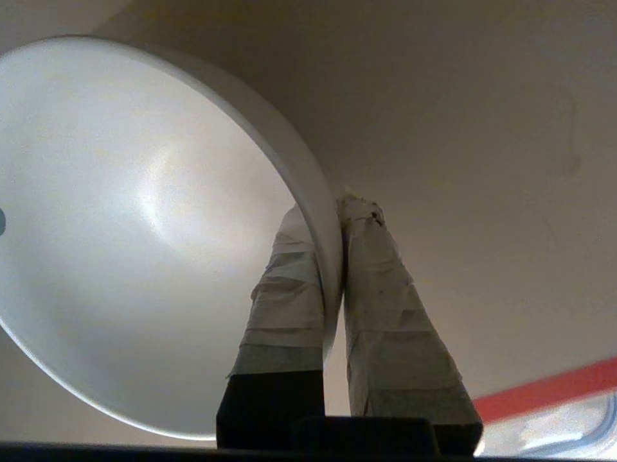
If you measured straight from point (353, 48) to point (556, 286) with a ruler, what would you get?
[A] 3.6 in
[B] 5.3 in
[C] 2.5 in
B
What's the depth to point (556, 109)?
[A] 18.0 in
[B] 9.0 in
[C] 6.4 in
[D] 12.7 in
C
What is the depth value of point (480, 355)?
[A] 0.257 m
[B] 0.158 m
B
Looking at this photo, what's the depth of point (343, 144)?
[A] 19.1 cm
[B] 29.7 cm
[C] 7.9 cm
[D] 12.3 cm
A
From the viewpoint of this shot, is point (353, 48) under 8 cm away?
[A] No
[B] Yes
A
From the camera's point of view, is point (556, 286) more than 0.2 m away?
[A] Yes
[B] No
B
